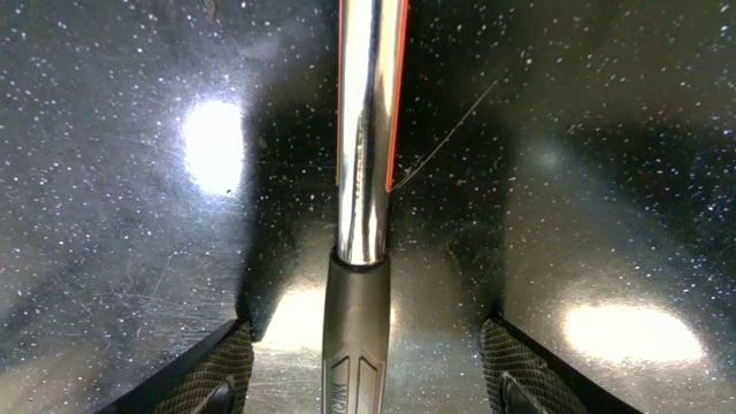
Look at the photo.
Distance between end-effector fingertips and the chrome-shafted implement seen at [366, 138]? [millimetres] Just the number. 54
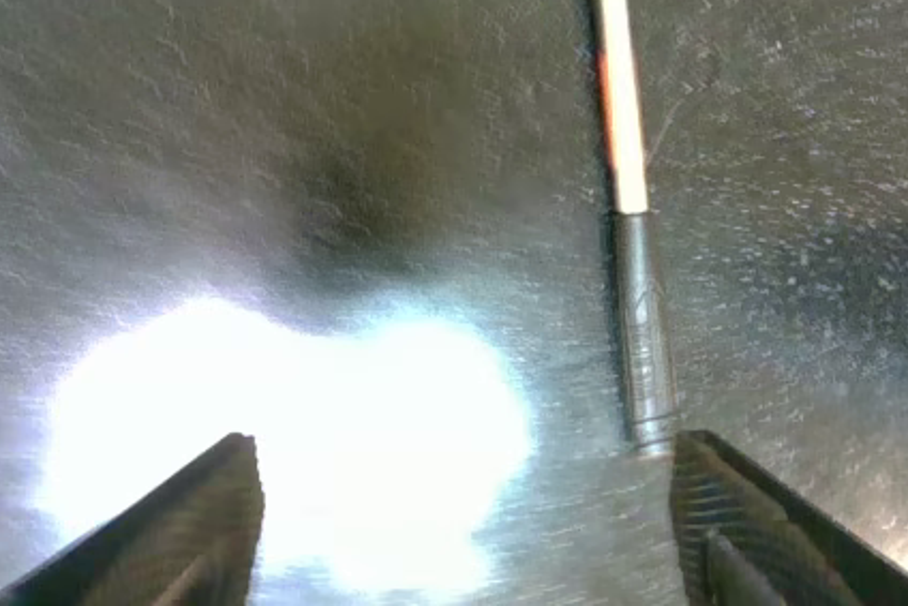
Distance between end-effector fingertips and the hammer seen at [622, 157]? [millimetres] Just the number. 150
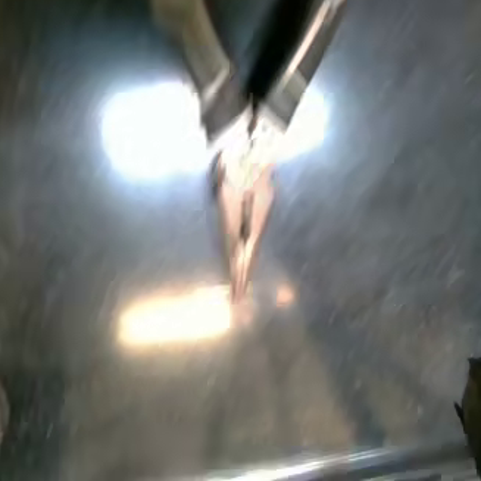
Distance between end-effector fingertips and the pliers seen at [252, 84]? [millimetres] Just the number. 102
